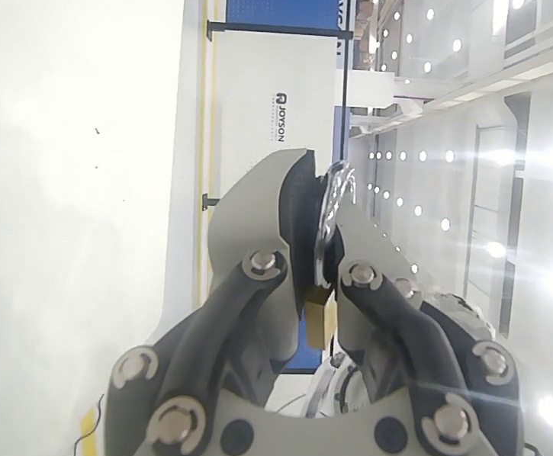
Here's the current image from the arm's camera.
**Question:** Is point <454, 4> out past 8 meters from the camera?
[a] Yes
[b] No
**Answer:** [b]

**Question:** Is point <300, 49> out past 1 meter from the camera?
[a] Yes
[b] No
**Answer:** [a]

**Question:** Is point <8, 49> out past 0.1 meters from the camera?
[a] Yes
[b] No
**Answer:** [a]

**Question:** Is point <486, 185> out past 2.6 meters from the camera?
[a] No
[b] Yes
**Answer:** [b]

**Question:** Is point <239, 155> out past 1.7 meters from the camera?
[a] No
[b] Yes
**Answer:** [b]

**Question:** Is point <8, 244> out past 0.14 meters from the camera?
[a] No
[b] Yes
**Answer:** [b]

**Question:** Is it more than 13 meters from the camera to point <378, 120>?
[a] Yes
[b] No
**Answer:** [b]

